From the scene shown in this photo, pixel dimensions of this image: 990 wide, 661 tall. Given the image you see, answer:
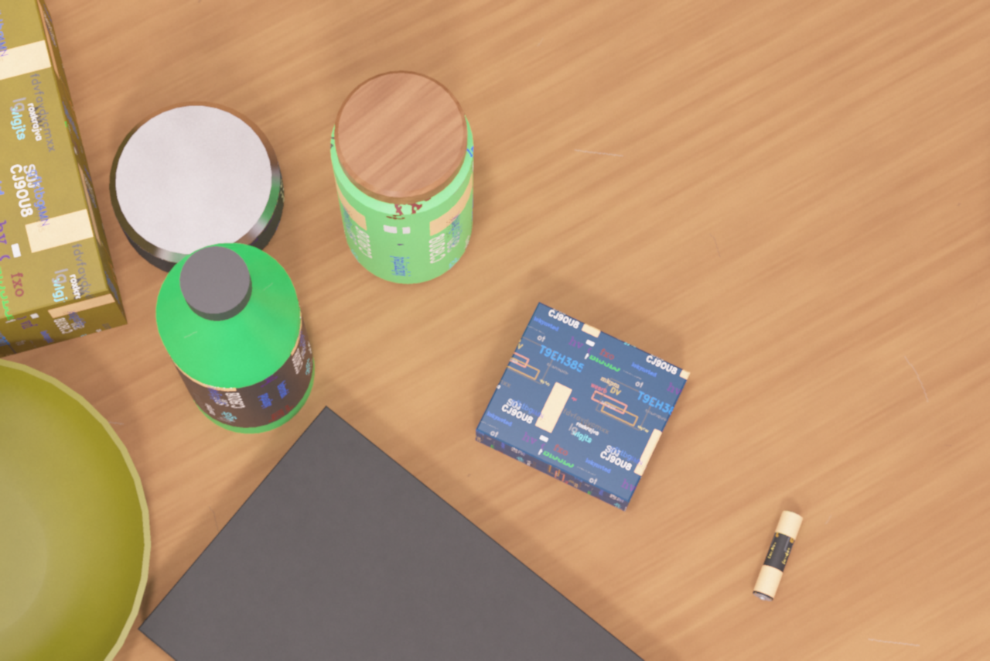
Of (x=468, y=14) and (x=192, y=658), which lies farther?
(x=468, y=14)

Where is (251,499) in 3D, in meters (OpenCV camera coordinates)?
(-0.118, 0.082, 1.105)

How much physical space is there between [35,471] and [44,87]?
188mm

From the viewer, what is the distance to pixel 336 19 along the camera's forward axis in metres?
1.192

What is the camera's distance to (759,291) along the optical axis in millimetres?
1159

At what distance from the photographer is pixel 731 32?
119.3cm

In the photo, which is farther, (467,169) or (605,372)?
(605,372)

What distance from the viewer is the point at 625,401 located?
111.6 centimetres

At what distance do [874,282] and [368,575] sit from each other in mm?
297

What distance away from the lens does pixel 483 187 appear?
1171 millimetres

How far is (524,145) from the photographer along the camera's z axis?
1.177m

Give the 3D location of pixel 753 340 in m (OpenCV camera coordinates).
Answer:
(0.130, 0.005, 1.153)

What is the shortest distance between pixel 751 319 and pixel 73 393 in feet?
1.112

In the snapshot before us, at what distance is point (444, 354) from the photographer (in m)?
1.149

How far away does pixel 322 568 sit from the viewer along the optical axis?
1097 millimetres

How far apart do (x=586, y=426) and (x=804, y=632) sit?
0.147 metres

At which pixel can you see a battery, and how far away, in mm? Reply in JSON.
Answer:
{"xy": [777, 556], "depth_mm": 1115}

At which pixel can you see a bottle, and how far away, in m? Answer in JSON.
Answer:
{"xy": [237, 337], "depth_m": 1.004}

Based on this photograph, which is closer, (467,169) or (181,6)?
(467,169)
